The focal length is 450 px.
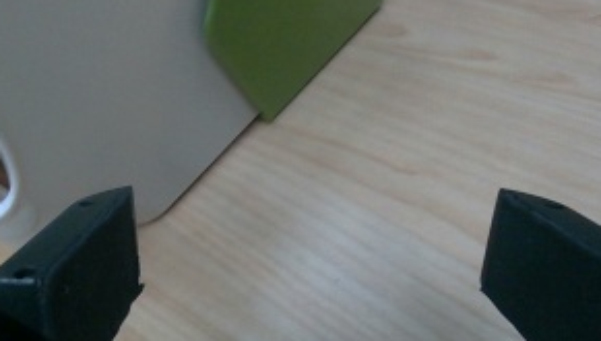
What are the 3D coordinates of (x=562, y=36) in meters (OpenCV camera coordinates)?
(0.140, -0.072, 0.256)

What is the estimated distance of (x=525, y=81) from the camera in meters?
0.23

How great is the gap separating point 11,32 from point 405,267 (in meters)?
0.14

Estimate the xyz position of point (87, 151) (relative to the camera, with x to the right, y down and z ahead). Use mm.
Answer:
(-67, -6, 136)

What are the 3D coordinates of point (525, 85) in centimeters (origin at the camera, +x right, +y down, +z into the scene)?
(11.0, -4.1, 23.2)

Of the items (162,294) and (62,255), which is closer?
(62,255)

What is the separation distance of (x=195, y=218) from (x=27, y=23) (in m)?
0.10

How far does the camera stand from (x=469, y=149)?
0.675ft

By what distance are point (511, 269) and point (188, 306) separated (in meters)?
0.11

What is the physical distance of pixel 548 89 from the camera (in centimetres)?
22.9

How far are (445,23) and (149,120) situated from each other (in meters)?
0.19

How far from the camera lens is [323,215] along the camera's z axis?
0.18m

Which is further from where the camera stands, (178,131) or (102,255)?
(178,131)

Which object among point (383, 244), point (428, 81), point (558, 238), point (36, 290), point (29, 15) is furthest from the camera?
point (428, 81)

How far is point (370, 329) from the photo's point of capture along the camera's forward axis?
0.507 ft

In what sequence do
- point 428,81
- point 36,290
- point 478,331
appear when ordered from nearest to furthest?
point 36,290, point 478,331, point 428,81

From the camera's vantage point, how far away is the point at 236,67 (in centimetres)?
17.6

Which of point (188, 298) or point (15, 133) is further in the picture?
point (188, 298)

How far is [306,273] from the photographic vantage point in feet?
0.55

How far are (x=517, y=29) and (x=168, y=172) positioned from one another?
8.15 inches

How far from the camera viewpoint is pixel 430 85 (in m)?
0.23

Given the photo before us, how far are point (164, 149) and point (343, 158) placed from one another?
0.263 ft

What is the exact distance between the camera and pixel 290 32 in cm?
20.0
